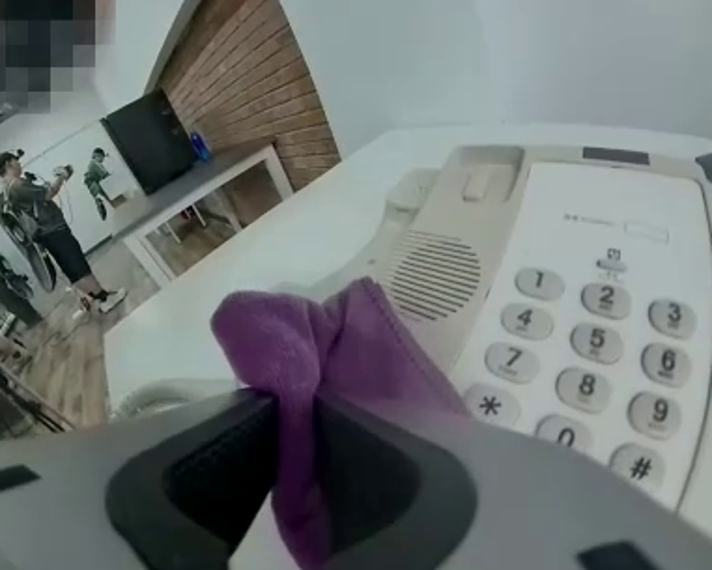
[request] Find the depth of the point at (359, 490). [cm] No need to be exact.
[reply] 9 cm
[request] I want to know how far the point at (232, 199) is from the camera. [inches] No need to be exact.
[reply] 80 in
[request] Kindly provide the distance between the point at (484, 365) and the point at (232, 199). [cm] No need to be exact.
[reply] 228 cm
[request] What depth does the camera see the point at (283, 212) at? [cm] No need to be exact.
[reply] 37 cm
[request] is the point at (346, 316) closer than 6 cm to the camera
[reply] no
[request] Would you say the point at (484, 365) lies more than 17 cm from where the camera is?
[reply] no
